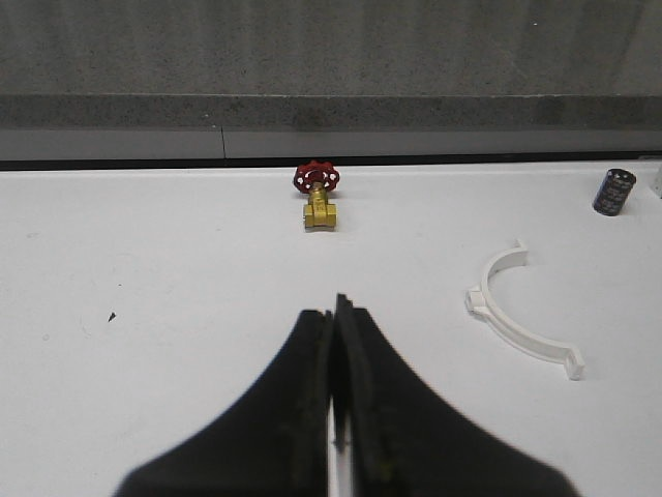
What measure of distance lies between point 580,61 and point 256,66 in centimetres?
40.9

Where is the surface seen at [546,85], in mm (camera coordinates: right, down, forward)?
(249, -162, 593)

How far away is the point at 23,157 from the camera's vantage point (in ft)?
1.960

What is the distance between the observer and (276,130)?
601mm

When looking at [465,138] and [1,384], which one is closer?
[1,384]

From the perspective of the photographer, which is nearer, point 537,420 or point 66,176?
point 537,420

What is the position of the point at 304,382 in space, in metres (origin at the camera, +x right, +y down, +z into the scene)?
(-0.005, 0.026, 0.086)

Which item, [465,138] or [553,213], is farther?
[465,138]

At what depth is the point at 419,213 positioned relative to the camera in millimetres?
563

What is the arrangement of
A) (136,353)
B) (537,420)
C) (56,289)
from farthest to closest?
(56,289) → (136,353) → (537,420)

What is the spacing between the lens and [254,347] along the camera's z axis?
41.8cm

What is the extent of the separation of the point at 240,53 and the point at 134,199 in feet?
0.752

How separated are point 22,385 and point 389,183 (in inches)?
16.19

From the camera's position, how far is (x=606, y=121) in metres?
0.620

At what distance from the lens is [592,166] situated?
2.114ft

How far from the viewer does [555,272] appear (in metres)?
0.497

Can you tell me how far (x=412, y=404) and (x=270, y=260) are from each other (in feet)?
1.401

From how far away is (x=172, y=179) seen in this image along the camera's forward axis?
0.595m

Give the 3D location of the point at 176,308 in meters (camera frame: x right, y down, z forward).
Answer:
(-0.137, 0.072, 0.447)

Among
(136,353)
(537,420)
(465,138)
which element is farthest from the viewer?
(465,138)

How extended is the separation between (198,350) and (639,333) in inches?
14.77

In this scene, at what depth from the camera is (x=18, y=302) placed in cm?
44.4

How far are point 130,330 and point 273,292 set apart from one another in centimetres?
12.4
